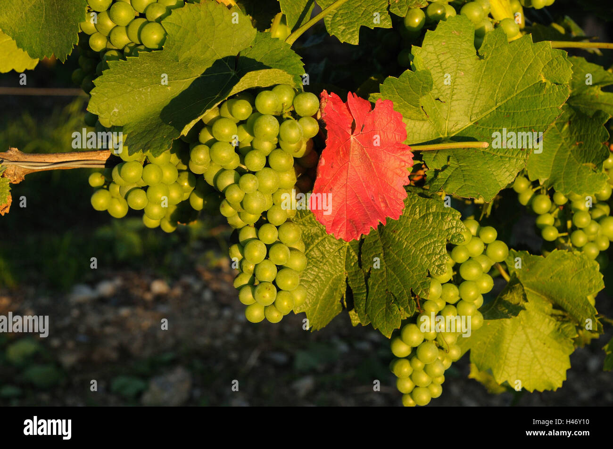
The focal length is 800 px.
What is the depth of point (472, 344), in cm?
66.1
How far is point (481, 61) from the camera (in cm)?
55.3
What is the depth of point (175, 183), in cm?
55.9
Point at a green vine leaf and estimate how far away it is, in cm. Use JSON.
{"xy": [478, 102], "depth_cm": 55.4}
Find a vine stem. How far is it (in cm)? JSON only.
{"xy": [449, 146], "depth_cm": 53.6}
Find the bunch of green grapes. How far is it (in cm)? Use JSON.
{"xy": [262, 189], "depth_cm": 50.3}
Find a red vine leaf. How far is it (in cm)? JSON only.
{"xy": [360, 165], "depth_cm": 51.2}
